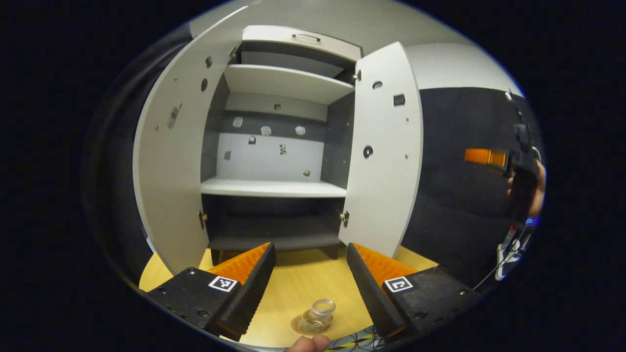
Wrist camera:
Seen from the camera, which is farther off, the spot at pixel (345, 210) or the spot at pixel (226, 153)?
The spot at pixel (226, 153)
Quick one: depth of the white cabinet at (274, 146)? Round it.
0.65 meters
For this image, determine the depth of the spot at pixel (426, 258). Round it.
0.48 meters
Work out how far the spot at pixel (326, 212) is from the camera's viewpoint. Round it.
0.63 meters
